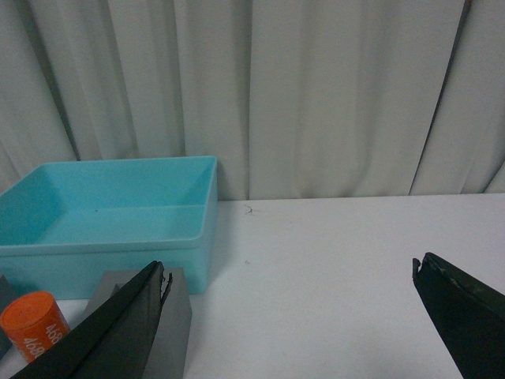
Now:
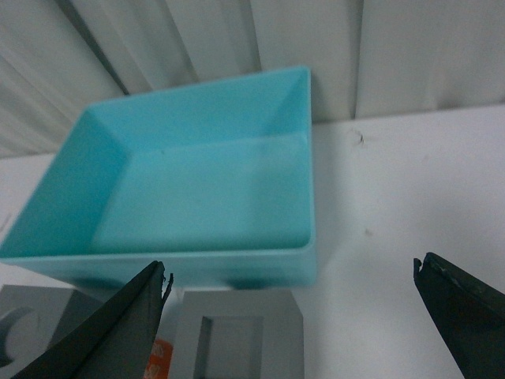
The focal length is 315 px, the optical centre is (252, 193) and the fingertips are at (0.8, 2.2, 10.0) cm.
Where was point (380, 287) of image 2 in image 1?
[251, 294]
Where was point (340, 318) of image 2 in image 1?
[219, 313]
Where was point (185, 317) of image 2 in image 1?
[101, 284]
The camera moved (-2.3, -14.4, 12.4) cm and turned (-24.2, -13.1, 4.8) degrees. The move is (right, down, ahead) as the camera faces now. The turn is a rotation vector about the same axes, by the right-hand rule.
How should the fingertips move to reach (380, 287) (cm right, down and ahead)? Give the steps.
In image 1: (251, 294)
Lens distortion: small
Without the rotation = (251, 294) rotated by (24.2, 13.1, -4.8) degrees = (327, 155)
Parallax in y = 155 − 287 = -132 px
Pixels from centre = 155 − 193 = -38 px
Depth = (focal length × move down − pixels from centre × move ahead) / parallax = (315 × (-14.4) − (-38) × 12.4) / (-132) = (-4536 − (-471.2)) / (-132) = -4064.8 / (-132) = 30.8 cm
Right of the camera = (x − centre x) × depth / focal length = (380 − 252) × 30.8 / 315 = 12.5 cm
Down from the camera = (y − centre y) × depth / focal length = (287 − 193) × 30.8 / 315 = 9.2 cm
Offset = (right, down, depth) − fingertips = (12.5, 9.2, 30.8) − (0.8, 2.2, 10.0) = (11.7, 7.0, 20.8) cm
If I closed now, would that point be between the fingertips? no
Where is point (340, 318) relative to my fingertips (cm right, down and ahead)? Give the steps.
In image 1: (219, 313)
Lens distortion: small
Without the rotation = (219, 313) rotated by (24.2, 13.1, -4.8) degrees = (296, 174)
Parallax in y = 174 − 318 = -144 px
Pixels from centre = 174 − 193 = -19 px
Depth = (focal length × move down − pixels from centre × move ahead) / parallax = (315 × (-14.4) − (-19) × 12.4) / (-144) = (-4536 − (-235.6)) / (-144) = -4300.4 / (-144) = 29.9 cm
Right of the camera = (x − centre x) × depth / focal length = (340 − 252) × 29.9 / 315 = 8.4 cm
Down from the camera = (y − centre y) × depth / focal length = (318 − 193) × 29.9 / 315 = 11.9 cm
Offset = (right, down, depth) − fingertips = (8.4, 11.9, 29.9) − (0.8, 2.2, 10.0) = (7.6, 9.7, 19.9) cm
If I closed now, would that point be between the fingertips? no
